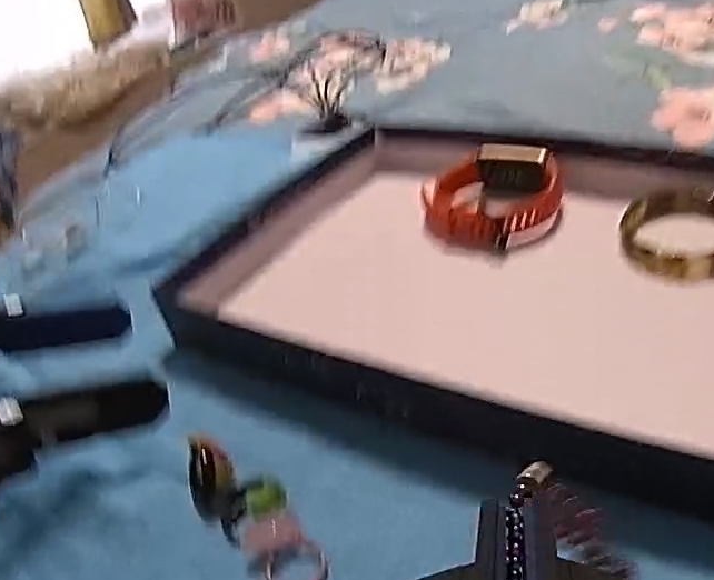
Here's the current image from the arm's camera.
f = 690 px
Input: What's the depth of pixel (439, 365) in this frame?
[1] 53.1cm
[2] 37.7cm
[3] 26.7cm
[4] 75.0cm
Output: 3
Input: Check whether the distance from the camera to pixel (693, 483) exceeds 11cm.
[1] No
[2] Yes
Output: 2
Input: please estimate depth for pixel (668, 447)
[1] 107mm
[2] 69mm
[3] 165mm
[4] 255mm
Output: 3
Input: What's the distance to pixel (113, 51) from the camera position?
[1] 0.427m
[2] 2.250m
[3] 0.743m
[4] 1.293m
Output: 2
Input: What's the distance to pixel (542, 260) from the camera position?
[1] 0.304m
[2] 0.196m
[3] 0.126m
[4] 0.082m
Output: 1
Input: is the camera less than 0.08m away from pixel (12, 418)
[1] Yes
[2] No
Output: 2
